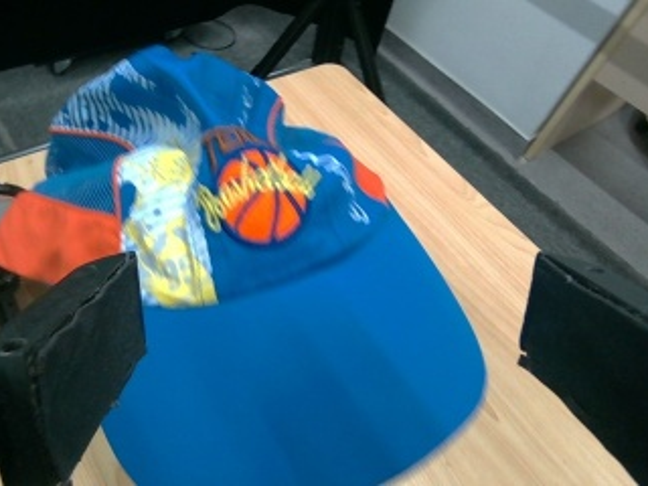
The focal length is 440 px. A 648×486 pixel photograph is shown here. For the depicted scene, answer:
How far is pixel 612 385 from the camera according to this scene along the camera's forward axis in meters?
0.075

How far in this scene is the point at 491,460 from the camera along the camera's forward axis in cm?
36.8

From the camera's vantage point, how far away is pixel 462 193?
1.785 ft

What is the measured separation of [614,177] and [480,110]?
50.8 centimetres

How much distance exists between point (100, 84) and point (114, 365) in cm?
14.9

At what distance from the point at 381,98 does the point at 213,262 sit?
1.444 metres

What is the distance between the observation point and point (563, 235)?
4.511ft

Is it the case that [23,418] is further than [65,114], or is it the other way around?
[65,114]

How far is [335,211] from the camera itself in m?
0.168

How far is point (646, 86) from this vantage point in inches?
47.21

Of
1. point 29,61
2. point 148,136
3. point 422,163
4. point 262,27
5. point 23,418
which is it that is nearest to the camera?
point 23,418

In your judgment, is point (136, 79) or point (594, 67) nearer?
point (136, 79)

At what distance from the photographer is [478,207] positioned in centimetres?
53.5

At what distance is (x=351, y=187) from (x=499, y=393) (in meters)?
0.310

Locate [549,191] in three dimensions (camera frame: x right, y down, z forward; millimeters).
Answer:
(731, -168, 1475)

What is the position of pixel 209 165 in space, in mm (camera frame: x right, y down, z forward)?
(-39, -26, 146)

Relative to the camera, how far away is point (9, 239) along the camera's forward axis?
0.655 feet

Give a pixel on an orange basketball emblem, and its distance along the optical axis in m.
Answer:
(264,209), 0.149 m
